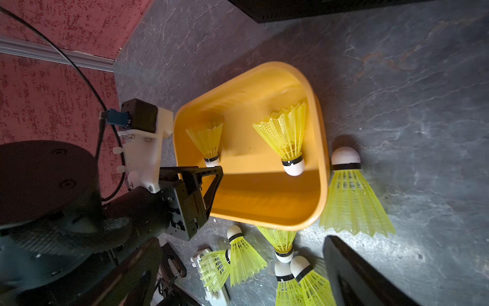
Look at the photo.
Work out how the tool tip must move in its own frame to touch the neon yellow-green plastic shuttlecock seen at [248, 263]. 10 millimeters to the right, 172 millimeters down and 99 millimeters forward from the fingertips.
